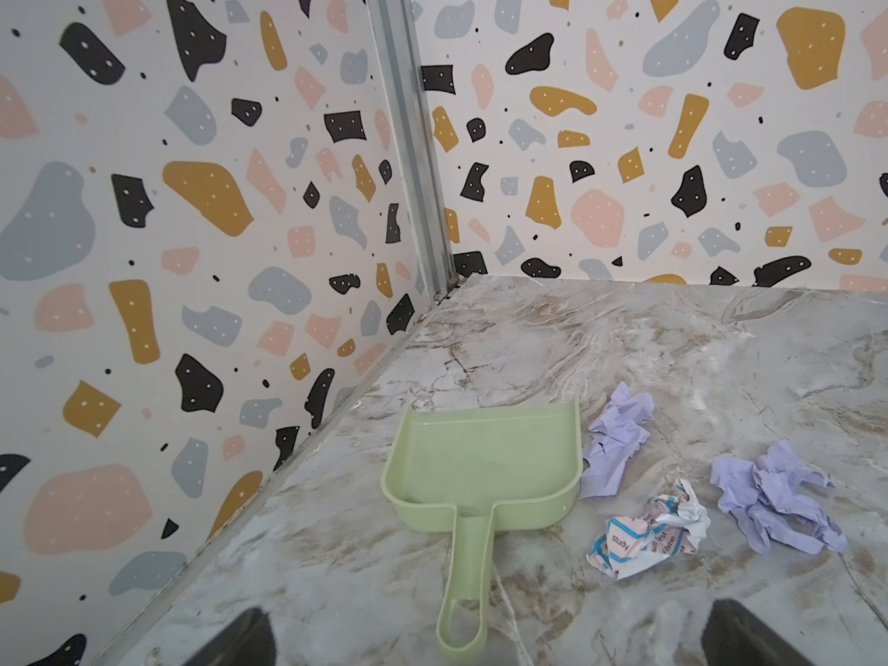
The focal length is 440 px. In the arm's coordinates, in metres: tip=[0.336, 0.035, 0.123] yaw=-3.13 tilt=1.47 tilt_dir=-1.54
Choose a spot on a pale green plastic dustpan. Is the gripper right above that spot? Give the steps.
Pale green plastic dustpan: at (484, 469)
Going straight down, the gripper lands: below the image
Error right in the image ≈ -0.011 m
Error up in the image ≈ 0.164 m
Image right, in the arm's axes = (cos(yaw), sin(yaw)) = (cos(-3.13), sin(-3.13)) = (-1.000, -0.012)
Image up, in the arm's axes = (-sin(yaw), cos(yaw)) = (0.012, -1.000)
Move = error right · image right + error up · image up = -0.011 · (-1.000, -0.012) + 0.164 · (0.012, -1.000) = (0.013, -0.164) m
New position = tip + move = (0.336, 0.035) + (0.013, -0.164) = (0.349, -0.129) m
Distance to move = √(0.013² + (-0.164)²) = 0.165 m
Lined up (within 0.02 m)? 0.165 ≥ 0.02, so no
